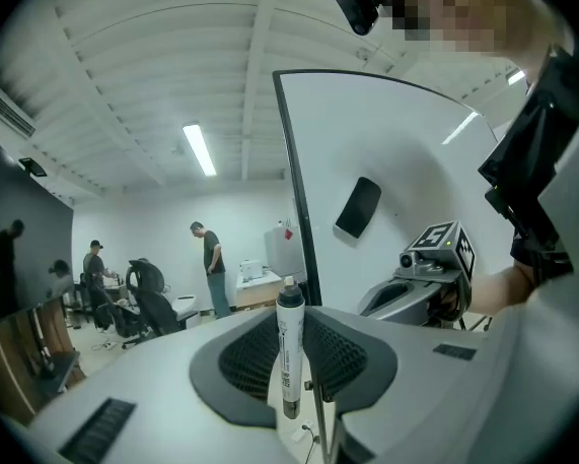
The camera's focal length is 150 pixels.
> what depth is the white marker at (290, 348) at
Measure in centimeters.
10.3
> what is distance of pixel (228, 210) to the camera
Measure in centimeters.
299.2
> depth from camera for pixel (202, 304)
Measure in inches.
103.1
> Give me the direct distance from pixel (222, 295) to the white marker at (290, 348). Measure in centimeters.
265.0
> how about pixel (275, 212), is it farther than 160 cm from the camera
yep
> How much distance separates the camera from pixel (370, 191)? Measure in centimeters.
25.5
